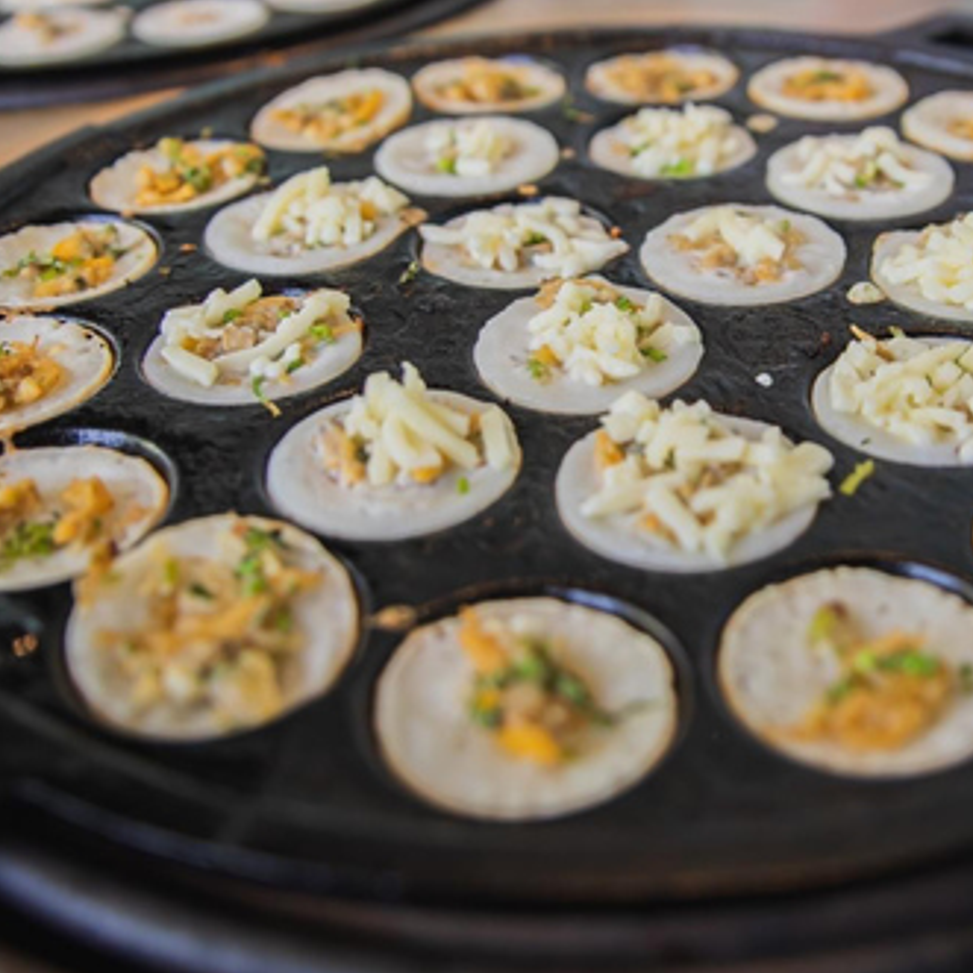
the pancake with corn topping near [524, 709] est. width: 2 inches
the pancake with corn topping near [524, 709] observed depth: 11 inches
